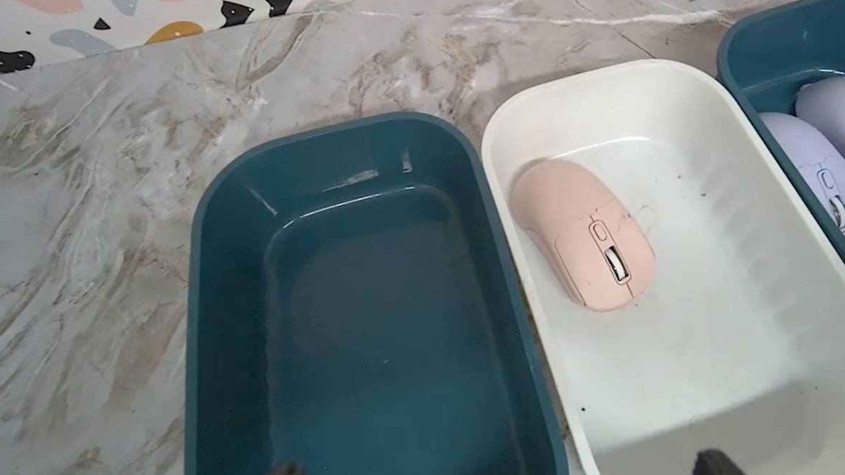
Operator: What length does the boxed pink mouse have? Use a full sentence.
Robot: The longest side of the boxed pink mouse is approximately 10.6cm.
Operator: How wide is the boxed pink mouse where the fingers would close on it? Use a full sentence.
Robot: The real-world width of the boxed pink mouse is close to 5.8cm.
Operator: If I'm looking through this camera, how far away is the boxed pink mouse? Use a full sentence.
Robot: The camera depth at the boxed pink mouse is 29.0cm.
